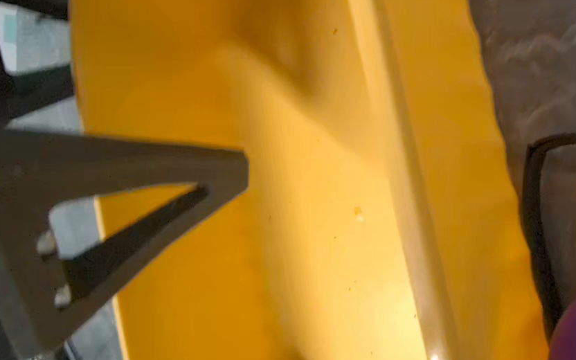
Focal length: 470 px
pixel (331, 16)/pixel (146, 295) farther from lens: Pixel (146, 295)
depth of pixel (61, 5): 0.234 metres
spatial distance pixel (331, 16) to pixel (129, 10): 0.091 metres
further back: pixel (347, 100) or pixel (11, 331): Pixel (347, 100)
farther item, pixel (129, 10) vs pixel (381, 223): Pixel (129, 10)
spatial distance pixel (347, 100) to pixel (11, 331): 0.125 metres
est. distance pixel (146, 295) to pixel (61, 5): 0.120 metres
